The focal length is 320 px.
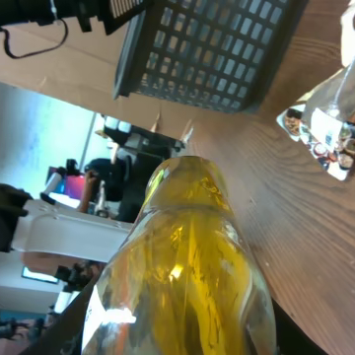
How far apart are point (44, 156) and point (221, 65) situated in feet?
14.292

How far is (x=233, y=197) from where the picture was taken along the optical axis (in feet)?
2.090

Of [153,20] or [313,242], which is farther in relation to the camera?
[153,20]

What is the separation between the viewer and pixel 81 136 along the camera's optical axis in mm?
4505

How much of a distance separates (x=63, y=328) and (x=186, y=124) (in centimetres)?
97.8

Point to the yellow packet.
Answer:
[186, 266]

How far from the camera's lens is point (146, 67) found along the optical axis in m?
0.545

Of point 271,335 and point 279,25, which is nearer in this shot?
point 271,335

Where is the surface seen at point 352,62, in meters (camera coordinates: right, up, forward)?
(0.194, 0.127, 0.346)

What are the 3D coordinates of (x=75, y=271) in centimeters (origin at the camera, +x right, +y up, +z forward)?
(-55.3, -51.1, 174.3)

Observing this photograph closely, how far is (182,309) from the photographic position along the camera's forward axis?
75 millimetres

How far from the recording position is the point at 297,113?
45.9cm

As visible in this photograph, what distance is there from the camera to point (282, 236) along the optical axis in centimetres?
47.1

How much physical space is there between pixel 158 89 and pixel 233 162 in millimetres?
224

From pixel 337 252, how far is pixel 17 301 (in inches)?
204.21

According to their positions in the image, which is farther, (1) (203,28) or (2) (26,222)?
(1) (203,28)

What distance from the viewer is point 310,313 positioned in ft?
1.261

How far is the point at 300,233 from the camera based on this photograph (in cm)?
43.7
